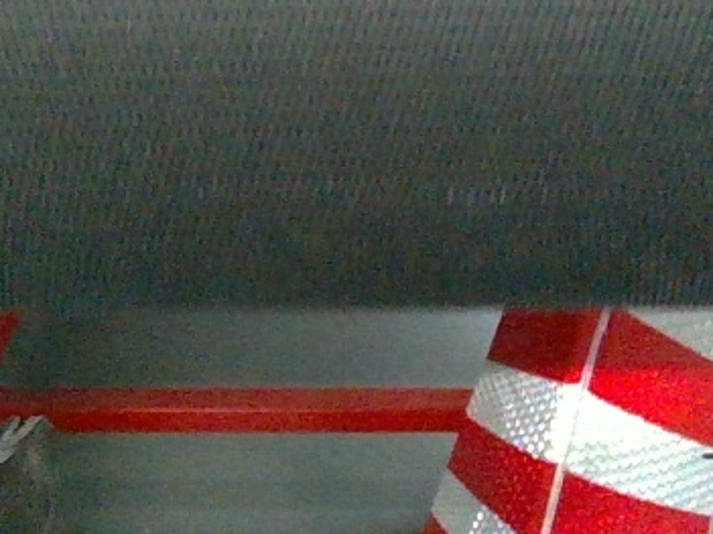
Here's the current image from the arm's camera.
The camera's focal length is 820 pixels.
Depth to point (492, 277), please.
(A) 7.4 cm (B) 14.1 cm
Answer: (B)
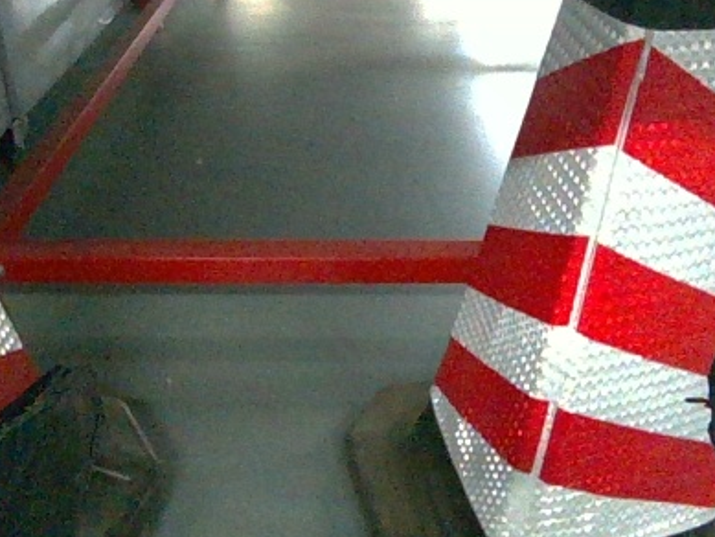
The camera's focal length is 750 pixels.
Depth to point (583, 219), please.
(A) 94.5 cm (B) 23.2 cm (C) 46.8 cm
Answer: (C)
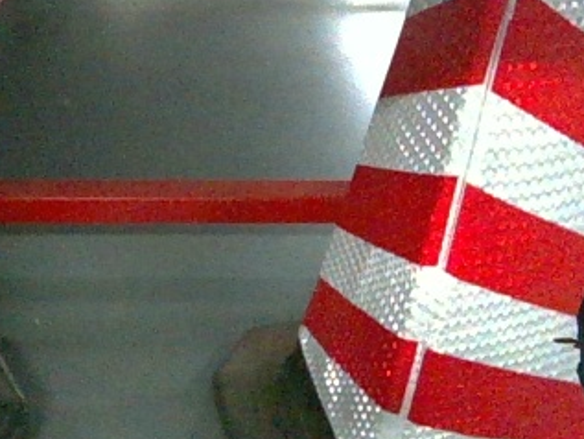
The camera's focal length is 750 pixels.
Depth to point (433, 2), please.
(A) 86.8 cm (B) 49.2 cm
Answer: (B)
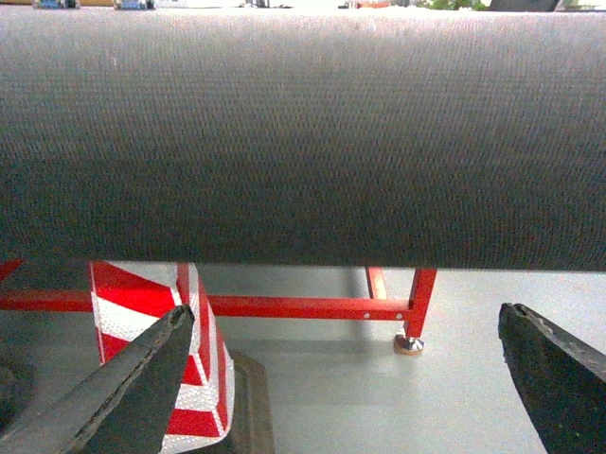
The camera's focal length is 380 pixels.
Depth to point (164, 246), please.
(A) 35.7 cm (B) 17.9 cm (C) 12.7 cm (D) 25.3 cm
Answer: (C)
